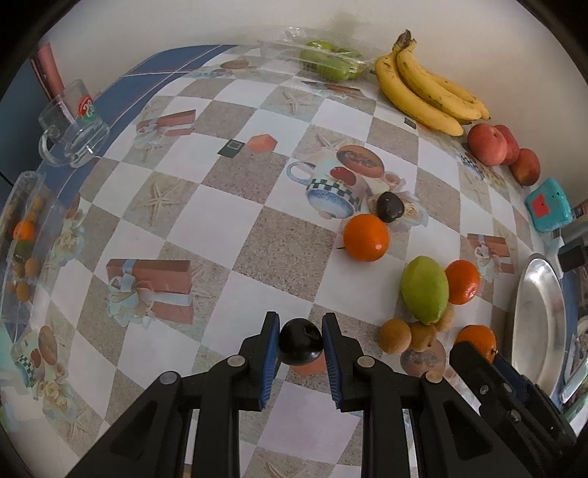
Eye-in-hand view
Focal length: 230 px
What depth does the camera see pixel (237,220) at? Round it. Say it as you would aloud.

eighteen centimetres

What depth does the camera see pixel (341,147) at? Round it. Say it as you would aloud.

twenty-two centimetres

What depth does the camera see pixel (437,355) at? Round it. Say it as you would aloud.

sixteen centimetres

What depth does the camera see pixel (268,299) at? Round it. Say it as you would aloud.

sixteen centimetres

